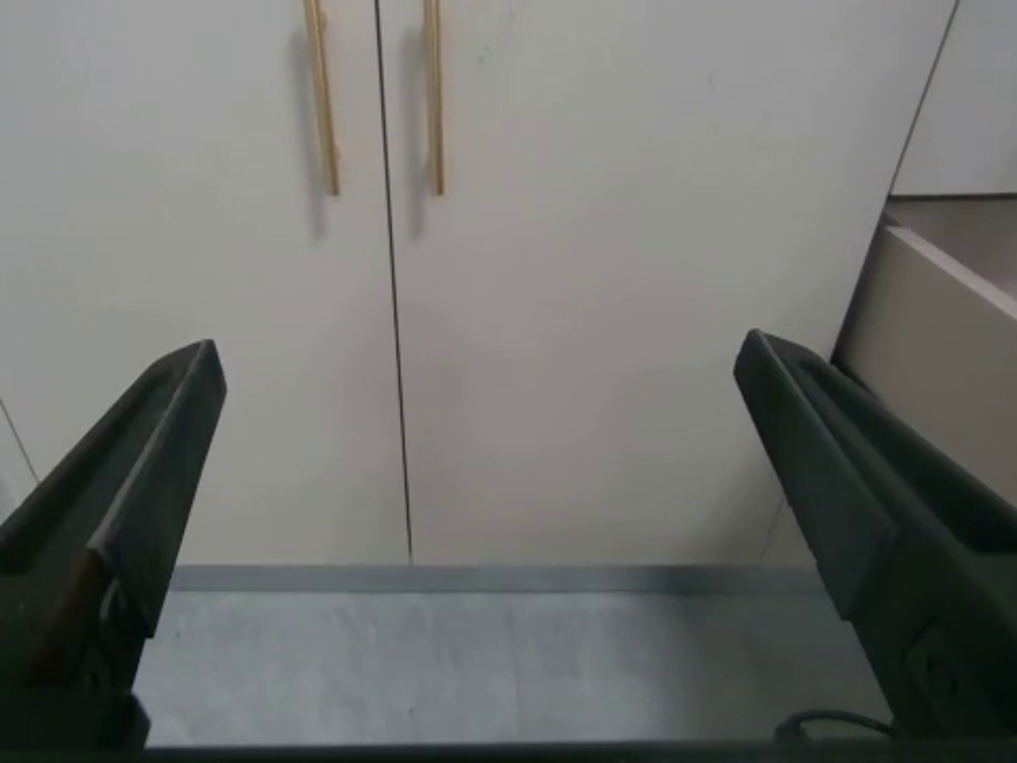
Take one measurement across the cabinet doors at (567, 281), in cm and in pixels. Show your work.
True span ≈ 38.9 cm
Edges: (397, 281), (854, 281)
Span in the image = 854 - 397 = 457 px
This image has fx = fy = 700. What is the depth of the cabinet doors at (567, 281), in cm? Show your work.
Distance = focal length × true span / span in the image = 700 × 38.9 / 457 = 59.6 cm
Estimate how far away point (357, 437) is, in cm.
69.0
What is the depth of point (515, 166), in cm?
53.4
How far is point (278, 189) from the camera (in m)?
0.548
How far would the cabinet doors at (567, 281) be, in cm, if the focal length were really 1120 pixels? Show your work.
Distance = focal length × true span / span in the image = 1120 × 38.9 / 457 = 95.3 cm
